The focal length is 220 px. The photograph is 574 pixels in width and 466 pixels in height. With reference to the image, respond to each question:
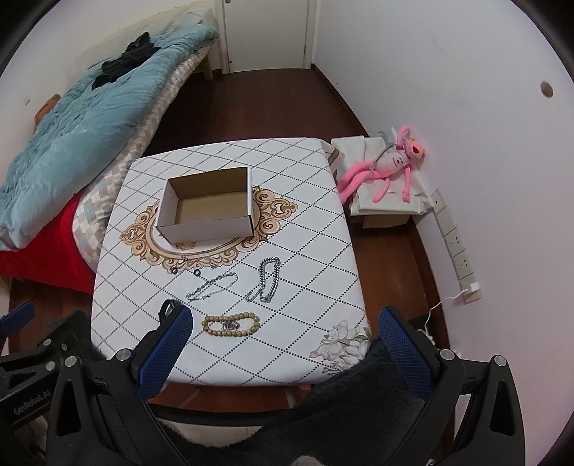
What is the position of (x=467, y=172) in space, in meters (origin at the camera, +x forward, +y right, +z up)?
(0.502, 0.587, 0.231)

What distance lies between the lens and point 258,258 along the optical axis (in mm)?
395

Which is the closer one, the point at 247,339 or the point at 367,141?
the point at 247,339

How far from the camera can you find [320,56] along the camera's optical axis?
1495 mm

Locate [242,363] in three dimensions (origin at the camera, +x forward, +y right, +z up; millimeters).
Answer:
(313, -68, -191)

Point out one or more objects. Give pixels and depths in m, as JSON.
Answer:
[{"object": "open box", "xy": [206, 210], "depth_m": 0.434}, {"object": "table", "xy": [309, 229], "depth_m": 0.423}]

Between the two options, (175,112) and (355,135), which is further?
(175,112)

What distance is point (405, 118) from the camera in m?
0.753

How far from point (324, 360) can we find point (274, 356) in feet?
0.265

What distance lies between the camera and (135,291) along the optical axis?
354 millimetres

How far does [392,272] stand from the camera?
33.04 inches

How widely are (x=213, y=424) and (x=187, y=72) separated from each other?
62.31 inches

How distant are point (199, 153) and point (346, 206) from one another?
0.553 meters

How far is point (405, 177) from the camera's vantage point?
75.7 centimetres

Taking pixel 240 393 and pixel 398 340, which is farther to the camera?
pixel 240 393

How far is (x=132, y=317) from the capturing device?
0.331 m

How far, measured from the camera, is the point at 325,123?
4.218ft

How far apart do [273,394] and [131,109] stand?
42.03 inches
